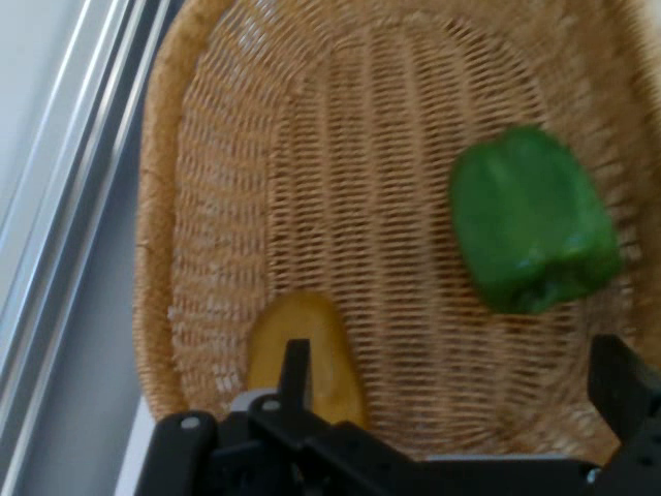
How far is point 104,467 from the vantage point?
1.597 feet

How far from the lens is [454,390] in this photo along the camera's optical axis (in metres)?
0.326

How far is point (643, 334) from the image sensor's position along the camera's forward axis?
28.3 centimetres

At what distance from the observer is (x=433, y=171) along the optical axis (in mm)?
367

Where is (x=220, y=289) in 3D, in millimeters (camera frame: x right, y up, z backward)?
(-65, -25, -368)

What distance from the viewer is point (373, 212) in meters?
0.372

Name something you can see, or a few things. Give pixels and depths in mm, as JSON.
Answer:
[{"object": "yellow-brown fruit", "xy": [333, 360], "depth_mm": 306}]

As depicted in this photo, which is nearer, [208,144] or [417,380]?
[417,380]

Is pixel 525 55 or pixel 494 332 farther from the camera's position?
pixel 525 55

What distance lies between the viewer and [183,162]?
369 millimetres

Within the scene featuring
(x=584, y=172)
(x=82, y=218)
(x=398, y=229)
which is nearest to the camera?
(x=584, y=172)

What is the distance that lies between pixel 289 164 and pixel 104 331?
0.817ft

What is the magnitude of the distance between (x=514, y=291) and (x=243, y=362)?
0.524 ft

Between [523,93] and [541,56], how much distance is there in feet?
0.077

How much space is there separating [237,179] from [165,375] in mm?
137

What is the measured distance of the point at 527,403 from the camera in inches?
12.32

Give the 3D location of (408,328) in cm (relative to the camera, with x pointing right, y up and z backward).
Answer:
(4.3, -4.4, -34.5)

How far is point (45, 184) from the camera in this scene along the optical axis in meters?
0.510
